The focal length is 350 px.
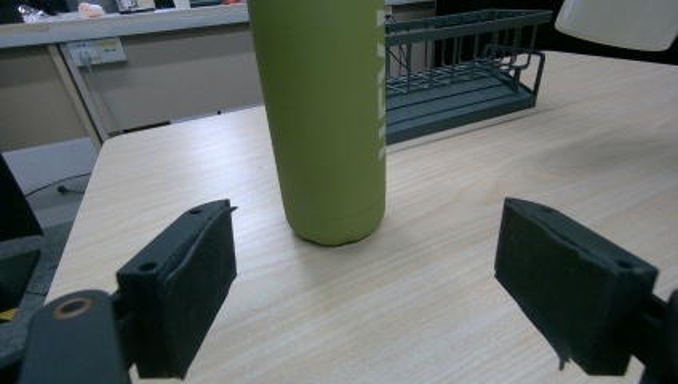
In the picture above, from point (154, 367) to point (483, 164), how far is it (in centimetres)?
30.0

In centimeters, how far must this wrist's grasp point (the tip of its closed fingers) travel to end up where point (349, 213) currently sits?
10.3

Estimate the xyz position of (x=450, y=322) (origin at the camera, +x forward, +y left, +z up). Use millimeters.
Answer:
(173, -56, -65)

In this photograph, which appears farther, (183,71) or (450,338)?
(183,71)

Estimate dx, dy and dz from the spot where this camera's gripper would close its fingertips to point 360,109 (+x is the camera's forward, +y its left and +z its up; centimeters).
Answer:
(7.1, -0.2, 5.2)

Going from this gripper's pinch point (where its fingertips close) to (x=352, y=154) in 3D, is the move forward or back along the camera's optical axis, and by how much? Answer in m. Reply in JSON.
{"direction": "forward", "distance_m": 0.083}

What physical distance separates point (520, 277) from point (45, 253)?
169.3 cm

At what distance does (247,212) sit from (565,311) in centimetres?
23.4

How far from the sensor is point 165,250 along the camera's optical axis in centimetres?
7.0

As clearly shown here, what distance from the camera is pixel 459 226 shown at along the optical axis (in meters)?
0.238

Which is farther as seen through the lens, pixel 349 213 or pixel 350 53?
pixel 349 213

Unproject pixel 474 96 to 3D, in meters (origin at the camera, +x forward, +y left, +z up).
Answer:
(0.409, -0.160, 0.113)

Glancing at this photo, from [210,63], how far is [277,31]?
1.494 meters

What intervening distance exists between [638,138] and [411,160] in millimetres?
222

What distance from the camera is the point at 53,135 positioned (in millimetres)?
1369

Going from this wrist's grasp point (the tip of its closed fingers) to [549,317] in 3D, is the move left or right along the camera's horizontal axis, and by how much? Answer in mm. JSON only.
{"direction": "right", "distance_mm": 38}

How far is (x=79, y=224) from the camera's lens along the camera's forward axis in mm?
279

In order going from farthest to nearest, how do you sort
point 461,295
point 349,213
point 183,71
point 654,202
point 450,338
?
point 183,71 → point 654,202 → point 349,213 → point 461,295 → point 450,338

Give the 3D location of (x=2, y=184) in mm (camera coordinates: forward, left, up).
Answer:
(1004, 980, 22)

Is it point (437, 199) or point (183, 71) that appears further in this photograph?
point (183, 71)

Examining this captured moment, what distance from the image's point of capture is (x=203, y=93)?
5.025 feet

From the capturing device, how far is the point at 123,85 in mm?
1388

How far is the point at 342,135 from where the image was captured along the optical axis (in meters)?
0.189

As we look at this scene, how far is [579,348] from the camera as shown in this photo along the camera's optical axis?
0.228ft

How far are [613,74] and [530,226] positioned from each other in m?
0.610

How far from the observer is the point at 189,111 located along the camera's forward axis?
60.75 inches

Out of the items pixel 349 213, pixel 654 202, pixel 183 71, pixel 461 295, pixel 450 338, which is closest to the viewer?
pixel 450 338
